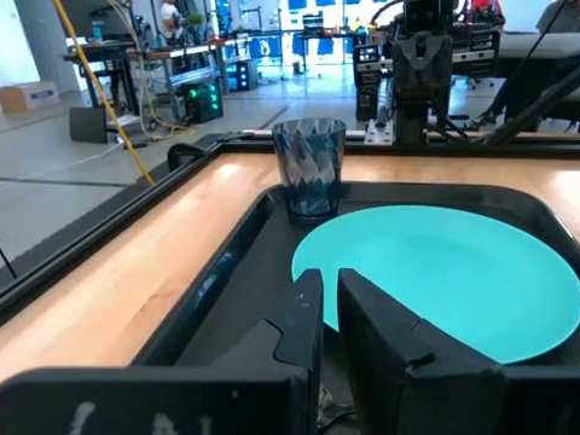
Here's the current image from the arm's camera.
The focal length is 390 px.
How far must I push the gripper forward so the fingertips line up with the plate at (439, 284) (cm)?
22.9

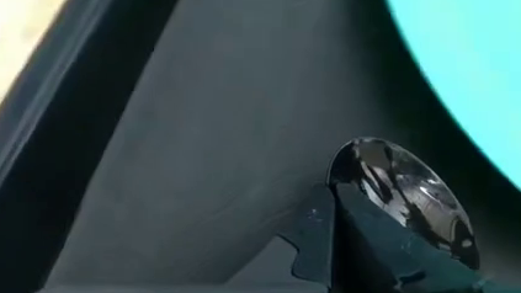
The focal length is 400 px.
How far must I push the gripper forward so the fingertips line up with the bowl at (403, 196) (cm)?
1.3

